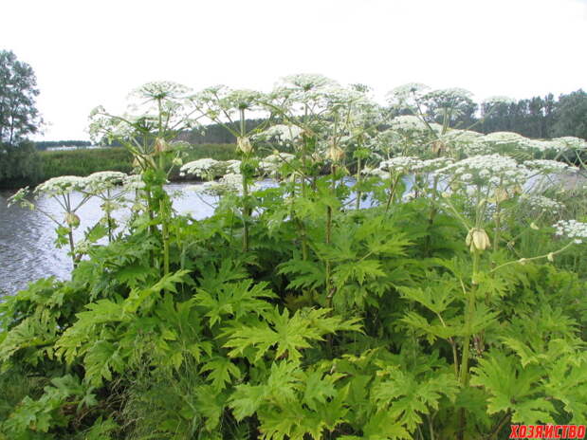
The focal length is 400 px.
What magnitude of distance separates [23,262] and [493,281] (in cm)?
799

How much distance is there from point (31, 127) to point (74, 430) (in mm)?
32147

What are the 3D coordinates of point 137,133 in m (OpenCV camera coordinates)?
(-1.40, -0.78, 3.55)

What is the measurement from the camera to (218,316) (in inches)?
109

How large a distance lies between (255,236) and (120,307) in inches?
50.5

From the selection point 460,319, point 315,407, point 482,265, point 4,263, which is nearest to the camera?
point 315,407

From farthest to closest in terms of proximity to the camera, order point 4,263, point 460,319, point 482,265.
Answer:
point 4,263 > point 482,265 > point 460,319

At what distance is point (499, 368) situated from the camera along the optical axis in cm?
205

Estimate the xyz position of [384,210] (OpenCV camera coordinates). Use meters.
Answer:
(0.88, -0.09, 3.83)

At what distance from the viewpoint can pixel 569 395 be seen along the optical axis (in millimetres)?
1903

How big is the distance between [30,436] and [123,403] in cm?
61

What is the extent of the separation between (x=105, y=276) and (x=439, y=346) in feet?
8.79

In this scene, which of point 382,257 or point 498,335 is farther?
point 382,257

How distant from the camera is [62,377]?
3213mm

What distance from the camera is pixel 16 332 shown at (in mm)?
3445

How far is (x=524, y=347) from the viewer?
2166mm

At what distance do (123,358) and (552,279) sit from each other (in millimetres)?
3655

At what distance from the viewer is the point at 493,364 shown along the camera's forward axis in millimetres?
2085

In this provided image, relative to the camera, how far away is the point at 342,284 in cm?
271

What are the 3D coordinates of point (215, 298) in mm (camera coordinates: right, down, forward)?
(-600, 604, 3050)

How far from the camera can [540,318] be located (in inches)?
109

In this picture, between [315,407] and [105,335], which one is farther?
[105,335]

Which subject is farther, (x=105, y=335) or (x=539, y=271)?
(x=539, y=271)
